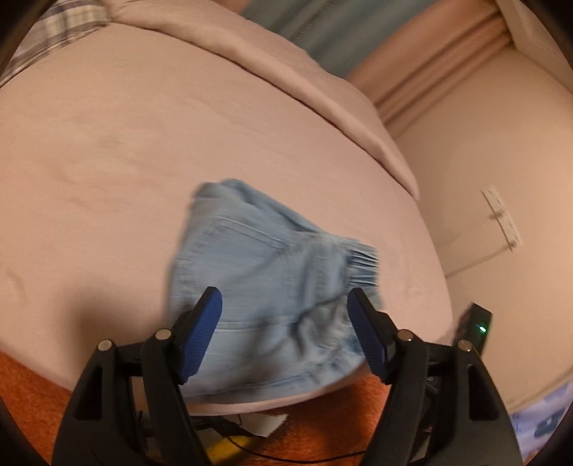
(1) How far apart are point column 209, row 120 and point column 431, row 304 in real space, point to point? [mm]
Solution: around 647 mm
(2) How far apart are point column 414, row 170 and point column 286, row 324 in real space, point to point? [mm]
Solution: around 1534 mm
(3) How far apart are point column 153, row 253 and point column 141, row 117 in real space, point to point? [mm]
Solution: around 181 mm
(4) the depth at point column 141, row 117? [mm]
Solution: around 197 mm
